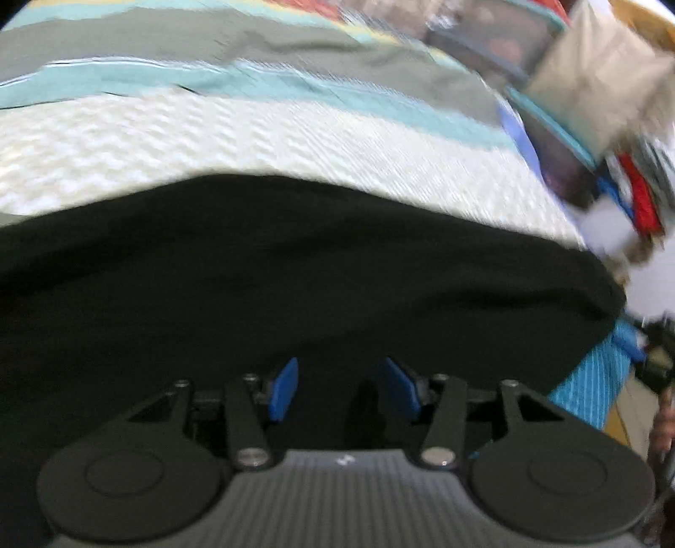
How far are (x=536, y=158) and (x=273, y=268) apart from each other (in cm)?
75.4

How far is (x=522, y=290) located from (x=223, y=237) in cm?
25.4

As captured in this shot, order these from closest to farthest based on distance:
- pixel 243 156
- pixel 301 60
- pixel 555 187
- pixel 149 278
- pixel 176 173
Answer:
pixel 149 278 < pixel 176 173 < pixel 243 156 < pixel 301 60 < pixel 555 187

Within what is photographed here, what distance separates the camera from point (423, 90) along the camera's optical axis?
0.54m

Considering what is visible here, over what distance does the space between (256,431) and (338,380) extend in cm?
10.9

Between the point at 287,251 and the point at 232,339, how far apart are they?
72mm

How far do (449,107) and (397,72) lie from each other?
13.4 cm

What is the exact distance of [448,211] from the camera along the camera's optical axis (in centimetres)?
34.3

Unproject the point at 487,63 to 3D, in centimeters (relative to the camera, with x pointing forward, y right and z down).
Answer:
(77.3, 47.5, -76.7)

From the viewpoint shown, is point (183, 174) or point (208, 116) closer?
point (183, 174)

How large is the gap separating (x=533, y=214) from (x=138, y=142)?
1.849ft

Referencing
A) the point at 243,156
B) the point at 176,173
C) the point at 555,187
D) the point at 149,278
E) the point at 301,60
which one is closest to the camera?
the point at 149,278

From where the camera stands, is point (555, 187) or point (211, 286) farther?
point (555, 187)

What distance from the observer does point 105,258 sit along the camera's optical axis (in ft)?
0.53

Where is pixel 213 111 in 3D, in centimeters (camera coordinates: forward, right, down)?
(32.8, -17.0, -22.8)

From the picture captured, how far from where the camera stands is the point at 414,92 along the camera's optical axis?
0.53 metres

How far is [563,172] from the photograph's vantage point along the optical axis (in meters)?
0.62

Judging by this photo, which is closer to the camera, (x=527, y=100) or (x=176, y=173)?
(x=176, y=173)

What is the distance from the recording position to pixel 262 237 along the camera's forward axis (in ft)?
0.68

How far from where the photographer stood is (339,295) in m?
0.20

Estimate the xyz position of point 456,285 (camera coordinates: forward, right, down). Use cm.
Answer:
(23.2, 8.5, -0.4)

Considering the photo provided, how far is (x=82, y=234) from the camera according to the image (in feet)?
0.51

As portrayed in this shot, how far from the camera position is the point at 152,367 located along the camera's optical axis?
14.2cm
